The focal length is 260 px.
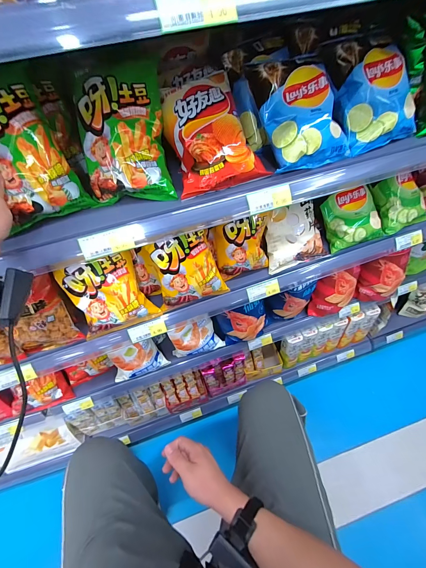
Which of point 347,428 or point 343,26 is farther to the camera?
point 347,428

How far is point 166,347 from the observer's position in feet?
2.808

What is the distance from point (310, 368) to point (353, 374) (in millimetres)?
641

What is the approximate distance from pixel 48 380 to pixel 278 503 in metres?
0.661

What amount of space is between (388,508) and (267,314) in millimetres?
1134

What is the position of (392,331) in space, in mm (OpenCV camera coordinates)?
(803, 212, 1158)

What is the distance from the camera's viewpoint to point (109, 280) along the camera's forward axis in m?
0.514

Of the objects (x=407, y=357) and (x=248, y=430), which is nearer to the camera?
(x=248, y=430)

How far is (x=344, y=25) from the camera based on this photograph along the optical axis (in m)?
0.482

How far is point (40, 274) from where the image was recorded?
0.492 m

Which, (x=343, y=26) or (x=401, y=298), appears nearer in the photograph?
(x=343, y=26)

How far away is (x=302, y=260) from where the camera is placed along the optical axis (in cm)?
66.0

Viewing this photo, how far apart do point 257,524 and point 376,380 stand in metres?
1.415

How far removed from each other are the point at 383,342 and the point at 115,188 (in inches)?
49.20

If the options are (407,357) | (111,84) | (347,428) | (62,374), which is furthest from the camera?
(347,428)

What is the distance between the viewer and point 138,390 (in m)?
0.906

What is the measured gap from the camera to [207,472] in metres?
0.466

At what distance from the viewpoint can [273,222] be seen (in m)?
0.617

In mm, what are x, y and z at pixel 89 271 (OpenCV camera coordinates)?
(-239, -25, 500)

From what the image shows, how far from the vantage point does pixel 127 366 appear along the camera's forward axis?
73.0 cm

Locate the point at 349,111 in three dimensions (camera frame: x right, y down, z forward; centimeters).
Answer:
(26.2, -33.2, 49.6)

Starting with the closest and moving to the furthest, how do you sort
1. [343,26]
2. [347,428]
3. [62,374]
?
[343,26]
[62,374]
[347,428]

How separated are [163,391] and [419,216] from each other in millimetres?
968
